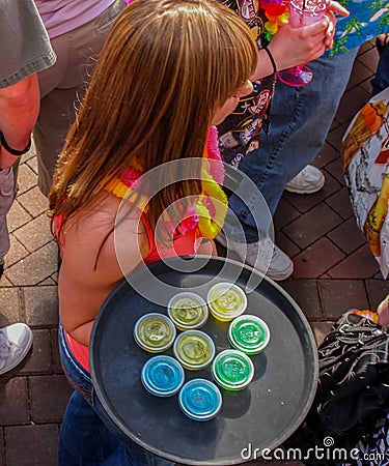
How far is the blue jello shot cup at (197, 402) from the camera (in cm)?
156.4
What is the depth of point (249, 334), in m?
1.66
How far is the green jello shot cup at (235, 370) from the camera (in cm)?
161.1
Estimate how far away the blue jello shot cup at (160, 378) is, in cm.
159.2
